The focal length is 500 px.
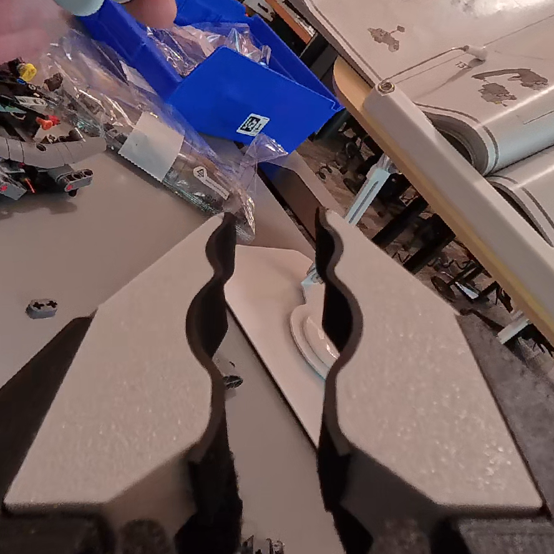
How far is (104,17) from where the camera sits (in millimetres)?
512

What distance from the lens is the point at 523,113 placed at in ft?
0.980

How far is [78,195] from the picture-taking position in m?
0.340

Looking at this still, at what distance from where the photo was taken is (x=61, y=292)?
0.897ft

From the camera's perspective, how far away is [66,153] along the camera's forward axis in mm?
306

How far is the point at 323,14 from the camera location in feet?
1.277

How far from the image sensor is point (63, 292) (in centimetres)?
27.3

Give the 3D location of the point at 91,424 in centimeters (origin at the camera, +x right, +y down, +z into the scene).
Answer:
(-2.7, 2.1, 7.3)

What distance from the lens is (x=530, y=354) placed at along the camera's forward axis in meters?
4.190

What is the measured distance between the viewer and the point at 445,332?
0.091 meters
